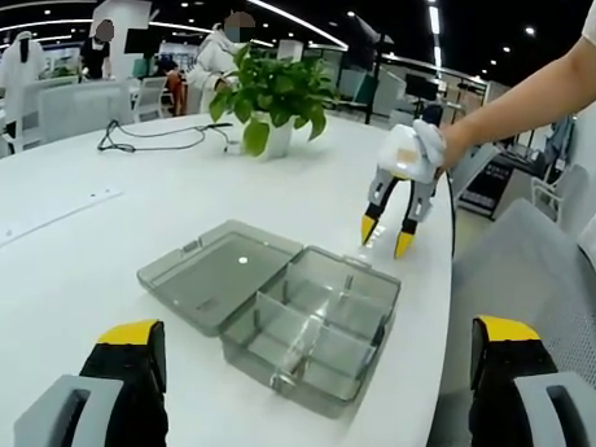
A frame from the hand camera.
From the camera, how far is pixel (x=452, y=401)? -> 19.7 centimeters
At what distance from the camera does pixel (x=494, y=244) appear? -> 32.7 centimeters
Pixel (x=211, y=209) or pixel (x=503, y=51): which one is farther away from the camera? -> Pixel (x=503, y=51)
How long would a straight line from pixel (x=211, y=209) to pixel (x=503, y=51) be? -> 561.7 centimeters
Is pixel (x=516, y=266) in front of pixel (x=393, y=53), as seen from the camera? True or false? -> True
